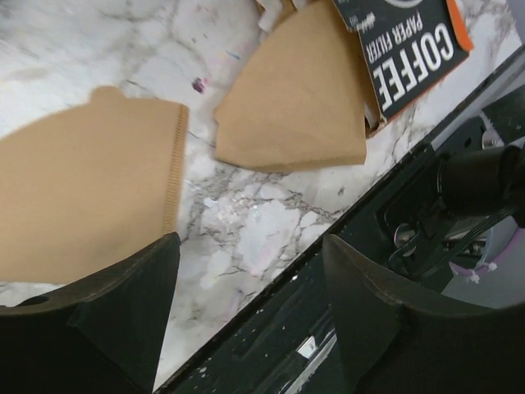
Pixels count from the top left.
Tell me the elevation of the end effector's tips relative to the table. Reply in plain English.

I'd estimate 68 millimeters.

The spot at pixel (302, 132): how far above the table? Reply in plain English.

Its height is 19 millimeters.

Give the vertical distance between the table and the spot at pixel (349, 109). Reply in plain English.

It's 34 millimeters up.

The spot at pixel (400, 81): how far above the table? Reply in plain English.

It's 52 millimeters up.

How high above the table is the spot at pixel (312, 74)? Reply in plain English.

Its height is 32 millimeters.

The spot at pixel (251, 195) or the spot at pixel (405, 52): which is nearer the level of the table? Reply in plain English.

The spot at pixel (251, 195) is lower.

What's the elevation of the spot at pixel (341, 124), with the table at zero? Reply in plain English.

Its height is 28 millimeters.

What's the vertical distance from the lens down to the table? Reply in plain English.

It's 203 millimeters up.

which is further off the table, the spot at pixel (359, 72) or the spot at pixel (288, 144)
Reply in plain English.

It's the spot at pixel (359, 72).

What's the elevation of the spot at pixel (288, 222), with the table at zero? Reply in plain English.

It's 0 millimeters up.

